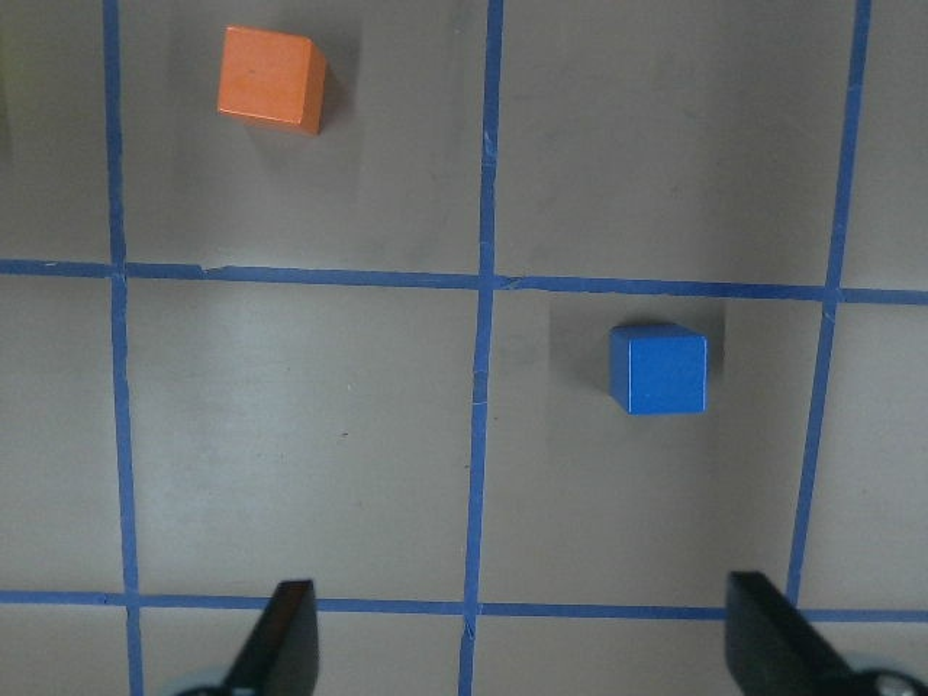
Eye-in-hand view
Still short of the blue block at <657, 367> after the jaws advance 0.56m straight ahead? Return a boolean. false
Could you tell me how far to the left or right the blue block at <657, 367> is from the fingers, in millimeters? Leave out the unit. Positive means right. 104
